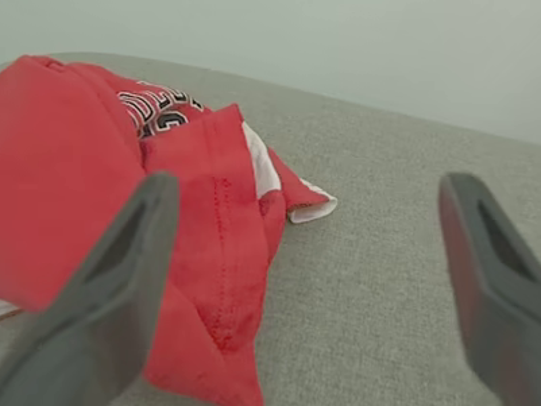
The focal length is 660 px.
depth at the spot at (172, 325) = 20.9 cm
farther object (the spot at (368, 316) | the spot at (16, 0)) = the spot at (16, 0)
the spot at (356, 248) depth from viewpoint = 29.6 cm
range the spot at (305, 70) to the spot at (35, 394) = 55.7 cm
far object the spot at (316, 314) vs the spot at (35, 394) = the spot at (316, 314)
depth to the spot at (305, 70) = 60.7 cm
